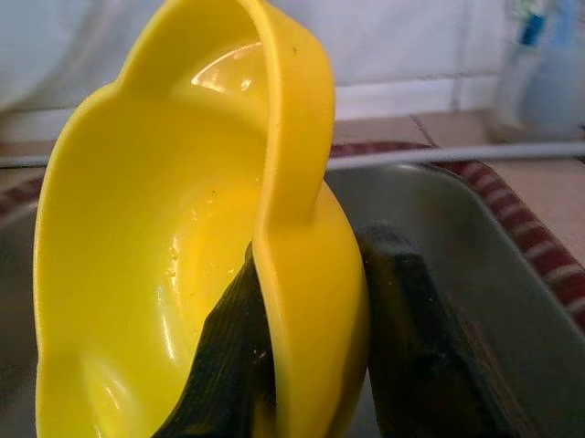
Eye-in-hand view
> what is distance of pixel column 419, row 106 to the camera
Around 38.2 centimeters.
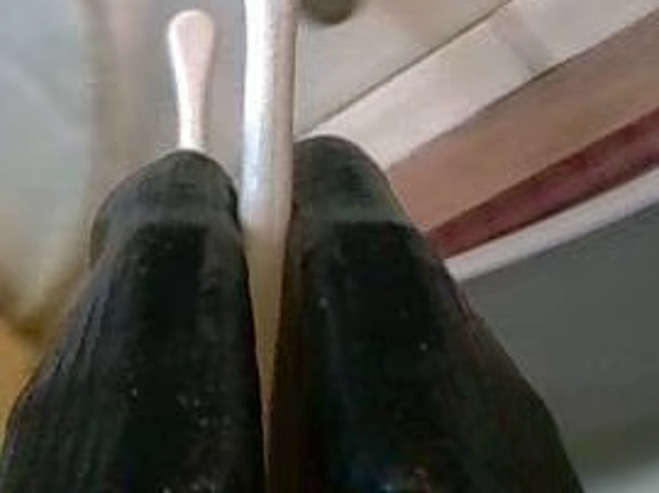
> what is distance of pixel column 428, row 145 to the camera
Around 44.9 centimeters.
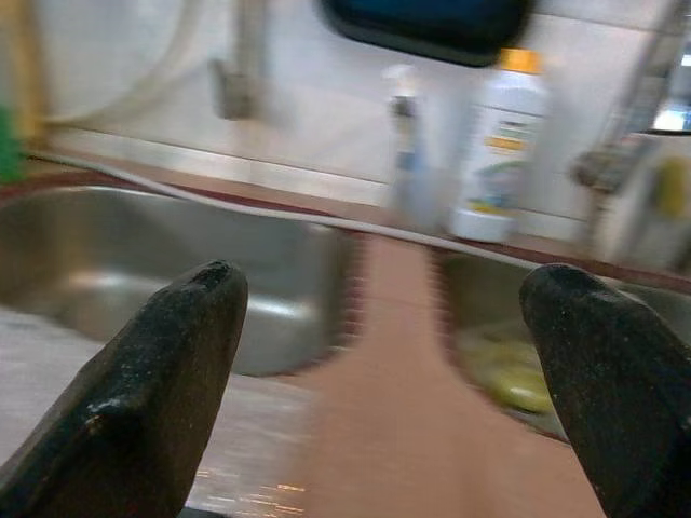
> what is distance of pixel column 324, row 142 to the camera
Around 60.1 centimeters.
